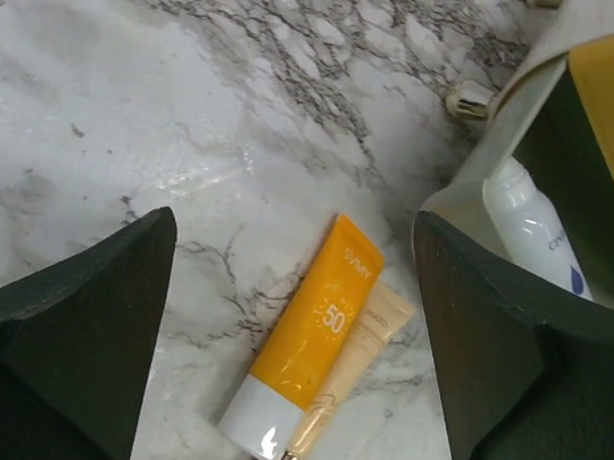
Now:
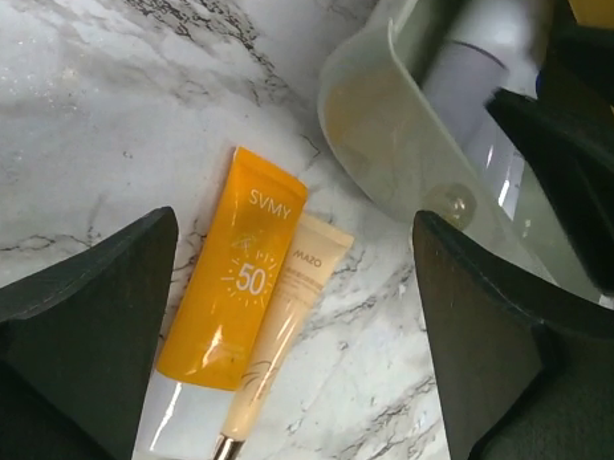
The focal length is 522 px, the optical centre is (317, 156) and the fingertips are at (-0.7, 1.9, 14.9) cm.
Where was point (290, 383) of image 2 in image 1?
[340, 432]
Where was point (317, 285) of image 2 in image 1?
[381, 342]
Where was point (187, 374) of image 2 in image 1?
[273, 382]
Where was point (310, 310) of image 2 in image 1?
[368, 369]
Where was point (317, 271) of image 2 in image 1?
[383, 330]
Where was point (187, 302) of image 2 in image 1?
[281, 327]
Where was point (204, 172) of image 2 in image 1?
[312, 228]
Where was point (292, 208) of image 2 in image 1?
[371, 273]
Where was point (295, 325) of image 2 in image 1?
[358, 371]
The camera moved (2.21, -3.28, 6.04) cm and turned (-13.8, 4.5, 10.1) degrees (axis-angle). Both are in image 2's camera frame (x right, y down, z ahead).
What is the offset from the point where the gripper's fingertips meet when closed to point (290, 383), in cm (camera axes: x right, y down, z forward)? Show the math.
In image 1: (340, 432)
Lens distortion: small
Without the rotation = (340, 432) rotated by (13.8, -4.5, -10.1) degrees = (332, 283)
Disparity in y = 283 - 383 = -100 px
Pixels from centre = 283 - 156 = 127 px
Depth = (focal length · move down - pixels from centre · move ahead) / disparity = (522 · (-3.28) - 127 · 6.04) / (-100) = (-1712.16 - 767.08) / (-100) = -2479.24 / (-100) = 24.8 cm
Right of the camera = (x - centre x) · depth / focal length = (290 - 317) · 24.8 / 522 = -1.3 cm
Down from the camera = (y - centre y) · depth / focal length = (383 - 156) · 24.8 / 522 = 10.8 cm
From the fingertips = (right, down, depth) - fingertips = (-1.3, 10.8, 24.8) - (-0.7, 1.9, 14.9) = (-0.6, 8.9, 9.9) cm
Between the fingers? no
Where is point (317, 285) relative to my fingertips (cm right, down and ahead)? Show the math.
In image 1: (381, 342)
Lens distortion: small
Without the rotation = (381, 342) rotated by (13.8, -4.5, -10.1) degrees = (357, 199)
Disparity in y = 199 - 285 = -86 px
Pixels from centre = 199 - 156 = 43 px
Depth = (focal length · move down - pixels from centre · move ahead) / disparity = (522 · (-3.28) - 43 · 6.04) / (-86) = (-1712.16 - 259.72) / (-86) = -1971.88 / (-86) = 22.9 cm
Right of the camera = (x - centre x) · depth / focal length = (317 - 317) · 22.9 / 522 = 0.0 cm
Down from the camera = (y - centre y) · depth / focal length = (285 - 156) · 22.9 / 522 = 5.7 cm
From the fingertips = (right, down, depth) - fingertips = (0.0, 5.7, 22.9) - (-0.7, 1.9, 14.9) = (0.7, 3.8, 8.0) cm
Between the fingers? no
